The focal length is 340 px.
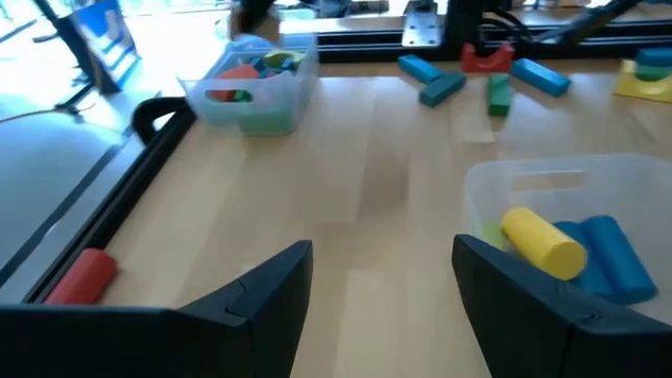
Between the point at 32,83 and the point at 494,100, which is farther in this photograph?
the point at 32,83

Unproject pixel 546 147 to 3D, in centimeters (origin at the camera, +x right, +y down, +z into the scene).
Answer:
(22.7, -4.5, 36.7)

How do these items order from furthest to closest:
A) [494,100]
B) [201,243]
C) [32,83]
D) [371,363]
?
[32,83] > [494,100] > [201,243] > [371,363]

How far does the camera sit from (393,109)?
0.44 meters

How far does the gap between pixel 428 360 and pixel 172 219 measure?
275 millimetres

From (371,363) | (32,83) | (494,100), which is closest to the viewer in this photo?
(371,363)

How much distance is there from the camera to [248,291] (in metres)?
0.07

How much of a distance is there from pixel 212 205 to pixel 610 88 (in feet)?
1.64

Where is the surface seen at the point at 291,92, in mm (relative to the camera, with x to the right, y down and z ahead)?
(-51, -110, 397)

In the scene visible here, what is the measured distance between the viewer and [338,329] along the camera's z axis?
258mm

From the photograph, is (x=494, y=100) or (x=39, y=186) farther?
(x=39, y=186)

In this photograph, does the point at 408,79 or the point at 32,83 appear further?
the point at 32,83

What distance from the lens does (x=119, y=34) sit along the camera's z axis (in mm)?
2487

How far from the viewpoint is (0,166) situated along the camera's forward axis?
1.97 metres

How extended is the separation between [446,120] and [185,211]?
0.32 m

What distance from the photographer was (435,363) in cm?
23.4

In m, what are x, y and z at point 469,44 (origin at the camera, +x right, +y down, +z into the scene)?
(0.191, -0.207, 0.488)

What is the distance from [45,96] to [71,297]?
9.907ft

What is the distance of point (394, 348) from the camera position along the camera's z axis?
0.24m

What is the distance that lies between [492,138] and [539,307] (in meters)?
0.36

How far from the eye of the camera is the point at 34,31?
3.26 m

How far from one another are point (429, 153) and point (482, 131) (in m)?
0.07

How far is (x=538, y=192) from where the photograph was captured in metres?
0.27
